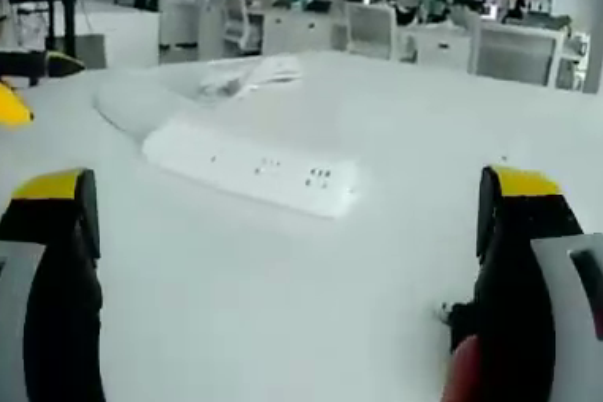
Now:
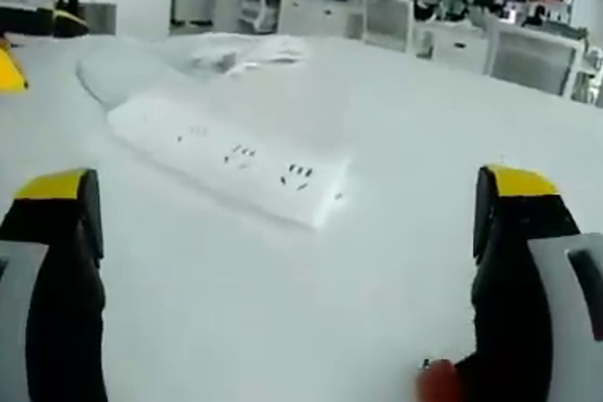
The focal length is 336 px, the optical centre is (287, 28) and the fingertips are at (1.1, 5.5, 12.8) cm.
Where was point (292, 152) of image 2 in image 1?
[308, 160]
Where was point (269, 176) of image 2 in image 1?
[294, 181]
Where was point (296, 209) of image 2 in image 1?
[318, 205]
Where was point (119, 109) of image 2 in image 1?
[152, 137]
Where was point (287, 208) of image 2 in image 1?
[309, 205]
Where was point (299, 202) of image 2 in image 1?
[320, 199]
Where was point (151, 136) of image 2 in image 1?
[182, 159]
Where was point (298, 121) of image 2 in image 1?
[305, 133]
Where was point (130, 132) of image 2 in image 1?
[163, 157]
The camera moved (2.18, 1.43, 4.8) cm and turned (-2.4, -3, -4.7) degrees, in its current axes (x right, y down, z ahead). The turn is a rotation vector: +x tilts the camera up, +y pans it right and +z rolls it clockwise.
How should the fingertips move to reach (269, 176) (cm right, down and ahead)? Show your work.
In image 1: (294, 181)
Lens distortion: small
Corrected for the turn = (294, 181) rotated by (2.4, 3, 4.7) degrees = (300, 165)
Shift in x = 300 - 269 = 31 px
Pixels from centre = 300 - 287 = 13 px
Depth = (focal length * move right - pixels from centre * move ahead) / shift = (336 * 2.18 - 13 * 4.8) / 31 = (732.48 - 62.4) / 31 = 670.08 / 31 = 21.6 cm
Right of the camera ~ -1.2 cm
Down from the camera ~ 10.3 cm
Offset = (right, down, depth) - fingertips = (-1.2, 10.3, 21.6) - (1.1, 5.5, 12.8) = (-2.3, 4.8, 8.8) cm
Between the fingers? no
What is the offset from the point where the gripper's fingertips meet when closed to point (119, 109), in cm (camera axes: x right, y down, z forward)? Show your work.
In image 1: (152, 137)
Lens distortion: noticeable, but triangulation still works here
Corrected for the turn = (152, 137) rotated by (2.4, 3, 4.7) degrees = (166, 109)
Shift in x = 166 - 119 = 47 px
Pixels from centre = 166 - 287 = -121 px
Depth = (focal length * move right - pixels from centre * move ahead) / shift = (336 * 2.18 - (-121) * 4.8) / 47 = (732.48 - (-580.8)) / 47 = 1313.28 / 47 = 27.9 cm
Right of the camera ~ -15.7 cm
Down from the camera ~ 7.6 cm
Offset = (right, down, depth) - fingertips = (-15.7, 7.6, 27.9) - (1.1, 5.5, 12.8) = (-16.8, 2.1, 15.1) cm
Between the fingers? no
